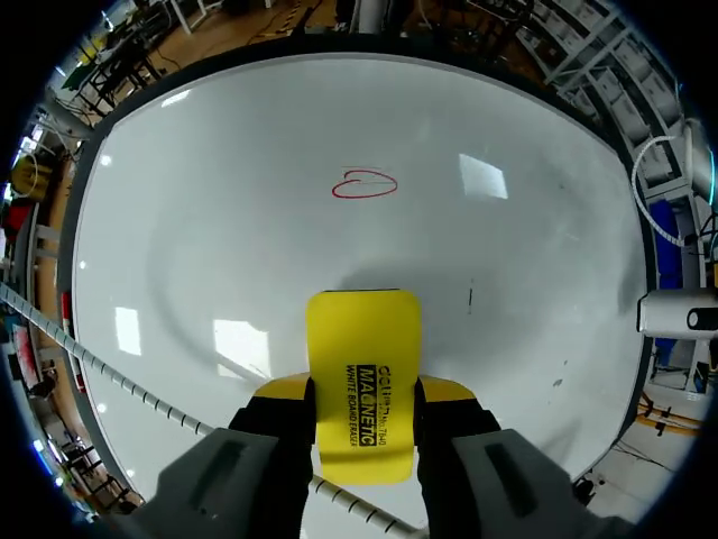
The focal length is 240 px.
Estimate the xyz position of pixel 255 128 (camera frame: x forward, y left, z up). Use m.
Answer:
(0.147, 0.087, 0.116)

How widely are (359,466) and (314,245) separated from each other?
0.127 m

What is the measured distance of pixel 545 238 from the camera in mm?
160

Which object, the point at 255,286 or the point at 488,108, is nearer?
the point at 255,286

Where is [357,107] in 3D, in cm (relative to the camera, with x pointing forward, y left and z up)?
(15.4, 0.6, 13.3)

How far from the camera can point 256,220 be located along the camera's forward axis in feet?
0.468

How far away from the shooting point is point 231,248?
0.459ft

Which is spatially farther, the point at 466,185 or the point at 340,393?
the point at 466,185

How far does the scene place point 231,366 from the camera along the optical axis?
0.440 ft

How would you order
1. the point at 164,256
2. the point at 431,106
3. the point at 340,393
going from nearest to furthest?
the point at 340,393, the point at 164,256, the point at 431,106

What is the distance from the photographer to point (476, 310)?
0.150 meters

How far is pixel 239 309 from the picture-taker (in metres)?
0.138

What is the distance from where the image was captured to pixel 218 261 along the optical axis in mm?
138

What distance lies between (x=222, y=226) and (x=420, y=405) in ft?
0.521

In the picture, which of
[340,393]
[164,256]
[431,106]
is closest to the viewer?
[340,393]

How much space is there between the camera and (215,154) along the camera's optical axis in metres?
0.143

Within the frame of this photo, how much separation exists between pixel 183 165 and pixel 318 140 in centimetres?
12.0

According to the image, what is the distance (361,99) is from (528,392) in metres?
0.285

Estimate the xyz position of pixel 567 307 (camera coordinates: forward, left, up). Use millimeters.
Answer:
(158, -187, -30)

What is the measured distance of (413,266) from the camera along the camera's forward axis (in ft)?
0.487

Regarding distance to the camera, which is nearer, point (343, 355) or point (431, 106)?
point (343, 355)

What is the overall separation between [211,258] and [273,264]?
0.048 metres

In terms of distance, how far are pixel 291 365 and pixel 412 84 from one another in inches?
9.76
